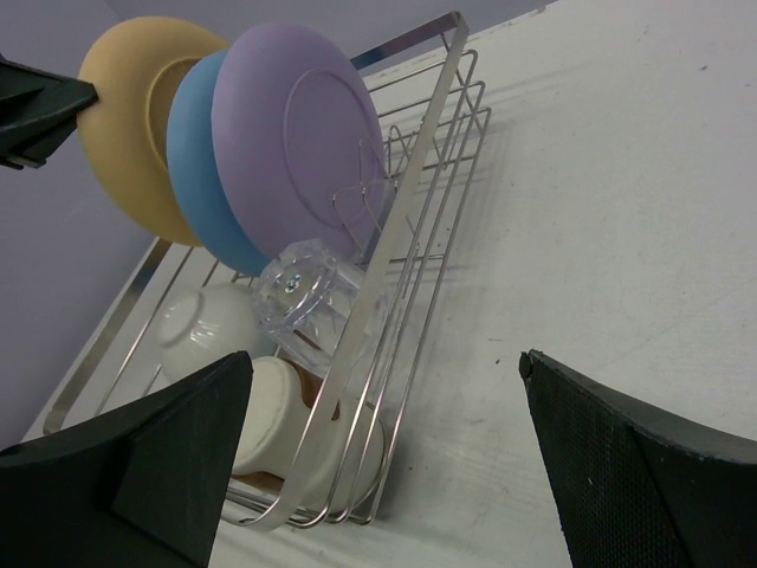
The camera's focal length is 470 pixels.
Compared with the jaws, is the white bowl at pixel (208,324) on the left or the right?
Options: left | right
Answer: left
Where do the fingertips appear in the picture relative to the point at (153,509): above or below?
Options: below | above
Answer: above
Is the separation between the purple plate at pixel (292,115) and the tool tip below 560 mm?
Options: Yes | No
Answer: Yes
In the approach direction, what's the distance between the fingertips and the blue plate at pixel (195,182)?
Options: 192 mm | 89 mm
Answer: 192 mm
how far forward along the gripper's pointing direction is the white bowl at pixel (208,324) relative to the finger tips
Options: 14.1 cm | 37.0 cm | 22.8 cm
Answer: 14.1 cm
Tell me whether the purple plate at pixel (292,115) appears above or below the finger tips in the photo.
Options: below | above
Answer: above
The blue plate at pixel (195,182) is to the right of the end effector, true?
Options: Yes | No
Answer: No
